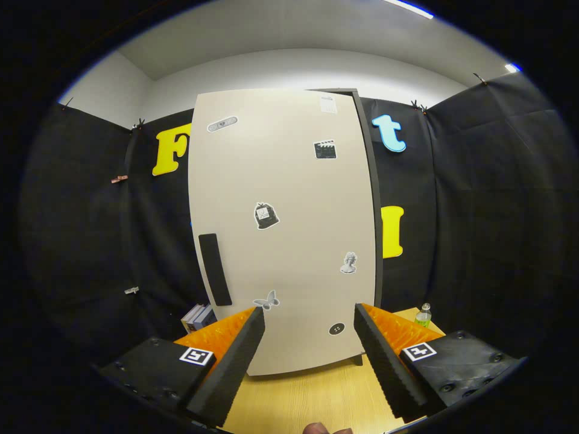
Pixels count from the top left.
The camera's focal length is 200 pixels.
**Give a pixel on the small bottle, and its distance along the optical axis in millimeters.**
<424, 315>, 478 millimeters

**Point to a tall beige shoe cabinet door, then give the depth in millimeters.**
<284, 229>, 346 millimeters

